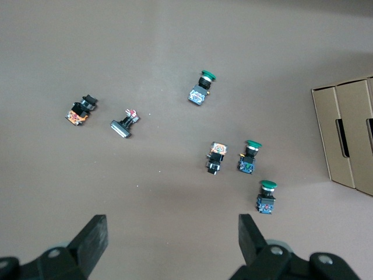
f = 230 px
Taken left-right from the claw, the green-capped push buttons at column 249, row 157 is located 16.4 cm right.
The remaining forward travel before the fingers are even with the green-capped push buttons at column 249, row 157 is 38.6 cm.
